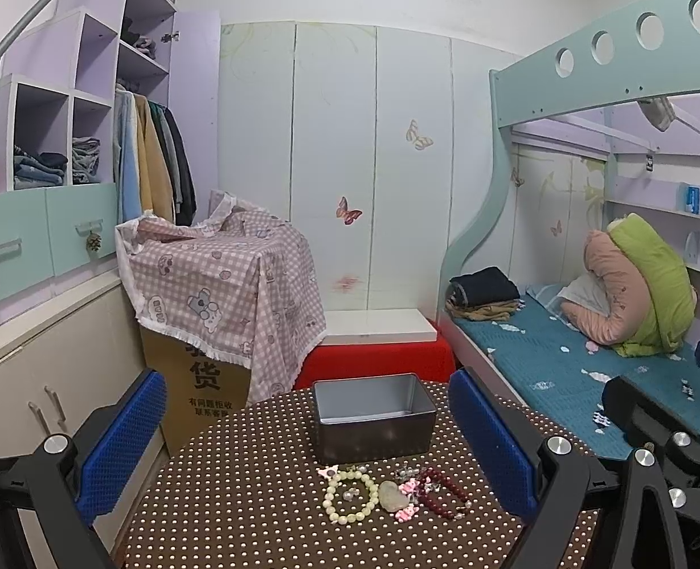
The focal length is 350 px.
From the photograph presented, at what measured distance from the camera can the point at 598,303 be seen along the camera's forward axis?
1.36m

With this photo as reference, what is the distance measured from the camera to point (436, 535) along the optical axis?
0.936 feet

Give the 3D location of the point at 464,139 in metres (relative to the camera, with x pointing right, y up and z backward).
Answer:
(0.606, 0.734, -1.644)

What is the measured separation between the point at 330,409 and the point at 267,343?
19.72 inches

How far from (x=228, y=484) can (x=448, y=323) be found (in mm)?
1519

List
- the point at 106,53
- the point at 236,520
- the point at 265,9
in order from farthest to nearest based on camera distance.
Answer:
the point at 265,9 → the point at 106,53 → the point at 236,520

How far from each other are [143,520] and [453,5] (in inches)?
90.16

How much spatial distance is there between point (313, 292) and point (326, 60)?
3.713 feet

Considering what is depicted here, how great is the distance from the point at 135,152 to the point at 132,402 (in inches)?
48.43

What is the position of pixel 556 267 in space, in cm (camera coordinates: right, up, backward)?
(126.1, 9.0, -187.6)

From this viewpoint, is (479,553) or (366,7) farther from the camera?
(366,7)

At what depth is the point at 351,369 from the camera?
1508 mm

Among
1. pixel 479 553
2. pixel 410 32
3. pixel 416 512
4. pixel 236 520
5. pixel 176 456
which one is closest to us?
pixel 479 553

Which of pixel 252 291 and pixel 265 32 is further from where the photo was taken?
pixel 265 32

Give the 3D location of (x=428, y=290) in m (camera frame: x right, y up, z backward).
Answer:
(0.416, -0.033, -1.850)

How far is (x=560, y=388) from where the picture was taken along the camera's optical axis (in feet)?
3.32

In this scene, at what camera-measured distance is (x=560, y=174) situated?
1729 millimetres

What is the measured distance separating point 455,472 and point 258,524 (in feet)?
0.78

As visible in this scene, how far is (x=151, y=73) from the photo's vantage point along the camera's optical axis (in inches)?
49.34

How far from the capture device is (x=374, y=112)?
5.160 feet

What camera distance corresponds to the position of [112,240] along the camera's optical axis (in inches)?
38.21

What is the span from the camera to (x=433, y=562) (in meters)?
0.25
